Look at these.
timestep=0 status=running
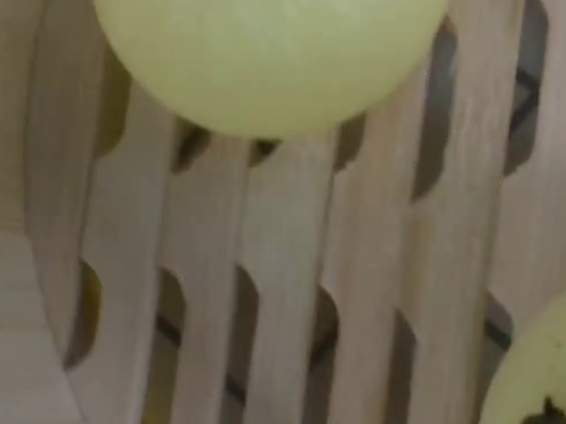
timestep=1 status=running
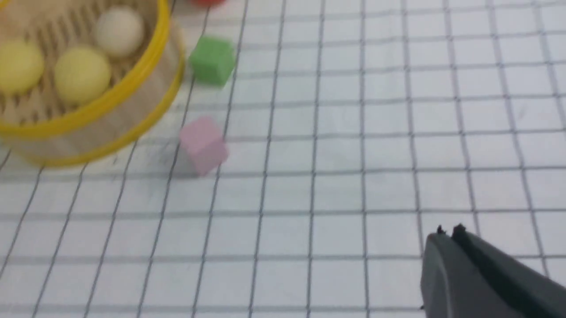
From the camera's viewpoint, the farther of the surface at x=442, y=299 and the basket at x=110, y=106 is the basket at x=110, y=106.
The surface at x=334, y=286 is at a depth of 13.2 inches.
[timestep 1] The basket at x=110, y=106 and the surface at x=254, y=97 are 5.7 inches apart.
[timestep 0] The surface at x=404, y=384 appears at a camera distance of 6.6 inches.
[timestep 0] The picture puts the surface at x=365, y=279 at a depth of 6.7 inches.
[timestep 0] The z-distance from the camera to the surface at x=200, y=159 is 7.1 inches.
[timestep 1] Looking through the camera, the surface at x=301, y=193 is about 14.9 inches away.
